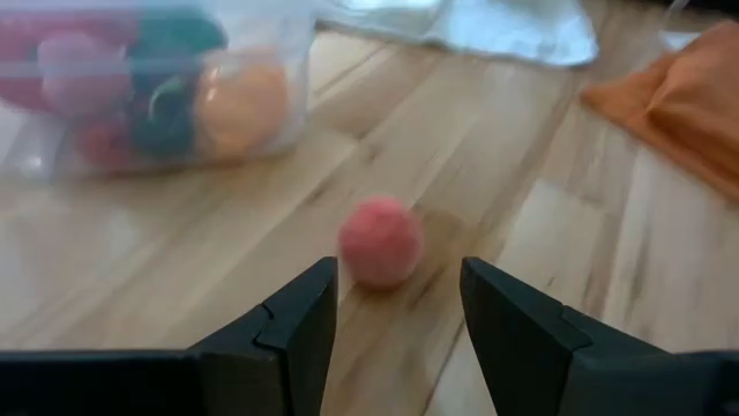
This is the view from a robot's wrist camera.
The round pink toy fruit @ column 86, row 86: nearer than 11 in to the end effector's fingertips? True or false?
true

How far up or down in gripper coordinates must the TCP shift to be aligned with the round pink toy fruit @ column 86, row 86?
up by 2.0 in

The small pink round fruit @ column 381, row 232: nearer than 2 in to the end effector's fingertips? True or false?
true

